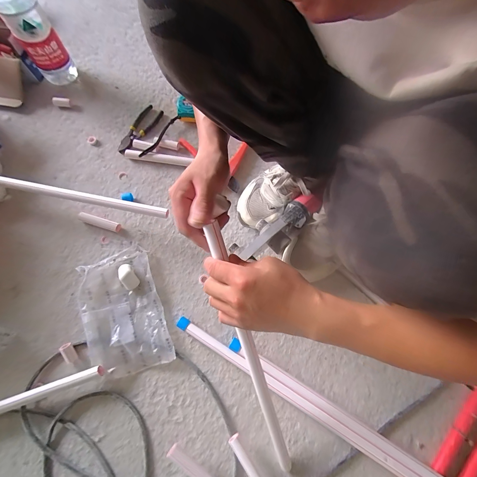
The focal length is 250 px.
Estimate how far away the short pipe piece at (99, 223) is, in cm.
56.3
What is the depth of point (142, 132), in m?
0.646
